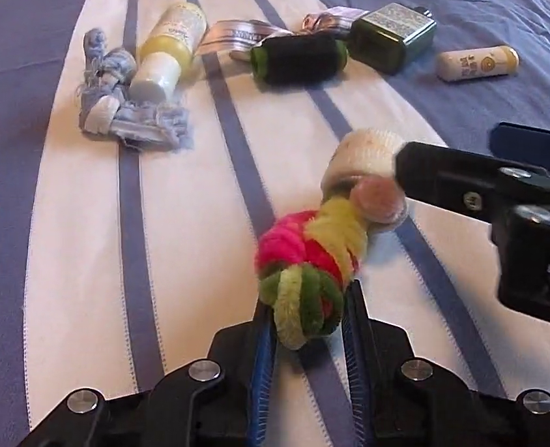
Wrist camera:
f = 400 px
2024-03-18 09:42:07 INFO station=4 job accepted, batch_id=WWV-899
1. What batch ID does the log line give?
The batch ID is WWV-899.
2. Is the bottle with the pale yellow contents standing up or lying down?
It is lying down on its side.
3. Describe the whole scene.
A robot gripper is at a bundle of soft, fuzzy, brightly coloured pieces on a striped fabric surface. Behind it are a knotted rope-like item, a bottle of pale yellow liquid, a dark spool-like object, a dark green container and a small pale cylinder. Another dark mechanical part with screws reaches in from the right.
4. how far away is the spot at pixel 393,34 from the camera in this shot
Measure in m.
approx. 0.219 m
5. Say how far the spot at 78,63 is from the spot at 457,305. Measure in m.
approx. 0.259 m
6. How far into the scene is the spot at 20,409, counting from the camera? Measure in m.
approx. 0.107 m
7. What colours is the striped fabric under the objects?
White and blue.
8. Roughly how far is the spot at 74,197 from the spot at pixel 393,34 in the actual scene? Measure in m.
approx. 0.199 m
